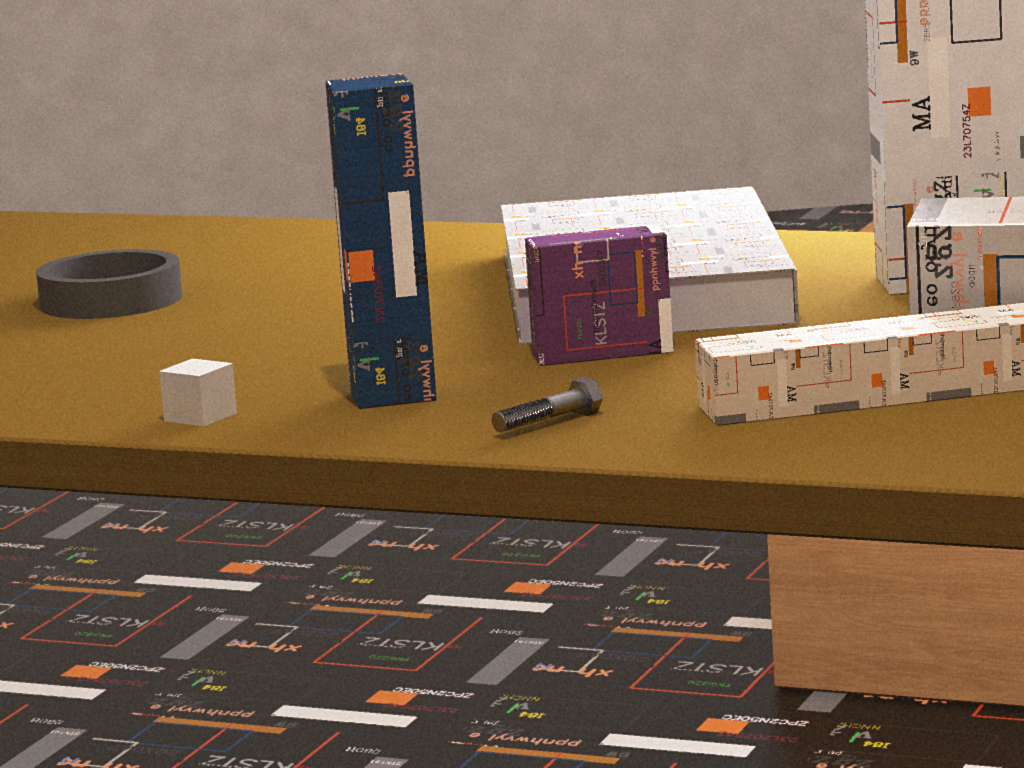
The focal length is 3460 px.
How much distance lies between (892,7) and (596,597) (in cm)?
171.5

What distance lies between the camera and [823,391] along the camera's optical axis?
6.121 ft

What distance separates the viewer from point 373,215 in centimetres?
191.7

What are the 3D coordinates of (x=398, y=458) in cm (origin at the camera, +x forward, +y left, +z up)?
(184.1, 6.0, -4.0)

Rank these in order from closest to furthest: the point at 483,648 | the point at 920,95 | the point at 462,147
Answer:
the point at 920,95 < the point at 483,648 < the point at 462,147

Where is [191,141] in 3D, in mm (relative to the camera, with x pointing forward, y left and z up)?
(5474, 508, 384)

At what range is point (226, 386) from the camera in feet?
6.373

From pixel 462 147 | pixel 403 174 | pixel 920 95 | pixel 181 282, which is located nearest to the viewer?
pixel 403 174

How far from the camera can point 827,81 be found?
5513 millimetres

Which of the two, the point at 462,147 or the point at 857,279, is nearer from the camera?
the point at 857,279

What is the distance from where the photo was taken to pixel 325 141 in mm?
5488

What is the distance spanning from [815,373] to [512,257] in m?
0.327

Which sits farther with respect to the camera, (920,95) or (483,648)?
(483,648)

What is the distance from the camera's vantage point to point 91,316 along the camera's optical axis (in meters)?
2.201

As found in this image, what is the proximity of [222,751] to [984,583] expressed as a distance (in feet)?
2.462

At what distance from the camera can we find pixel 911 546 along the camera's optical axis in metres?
3.312

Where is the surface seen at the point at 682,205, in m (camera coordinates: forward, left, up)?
(2.252, -0.111, 0.116)

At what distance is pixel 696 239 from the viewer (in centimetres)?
215.1

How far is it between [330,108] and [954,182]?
1.360ft

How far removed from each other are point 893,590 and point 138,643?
0.842m

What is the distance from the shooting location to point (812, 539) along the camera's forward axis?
3.351 meters

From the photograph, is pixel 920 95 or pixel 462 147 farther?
pixel 462 147

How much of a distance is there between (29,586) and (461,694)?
2.184 feet
